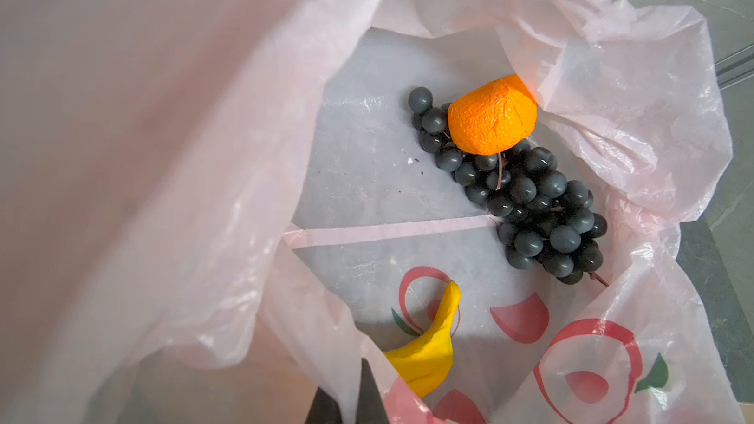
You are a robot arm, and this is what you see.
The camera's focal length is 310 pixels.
Question: Hey, is the hand aimed at the yellow banana at <423, 360> to within about 4.4 centimetres?
Answer: No

Question: How much space is there between your fingertips and the plastic bag at <584, 402>?
Answer: About 16.1 centimetres

Question: Determine if the end effector, advanced 4 centimetres along its pointing direction, would still be short of the yellow banana at <423, 360>.
Answer: Yes

